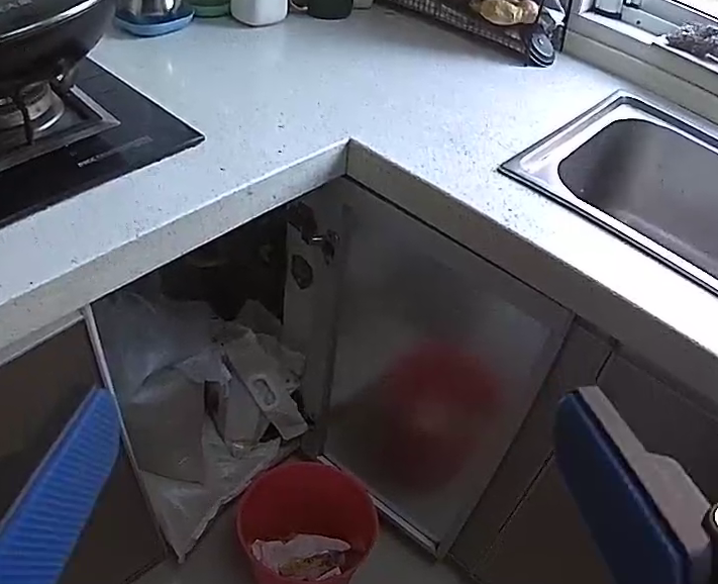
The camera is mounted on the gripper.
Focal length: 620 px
**Question:** Give me the range from the camera to point 100,539. No need to be exact.
**Answer:** 84 centimeters

**Question:** In this picture, how far from the camera is point 517,380? No need to be exact.
**Answer:** 73 centimeters

**Question:** Camera-to-point 220,119 range? No need to be exact.
**Answer:** 71 centimeters

**Question:** From the camera's point of view, is point 649,8 or point 335,213 farther away?
**Answer:** point 649,8

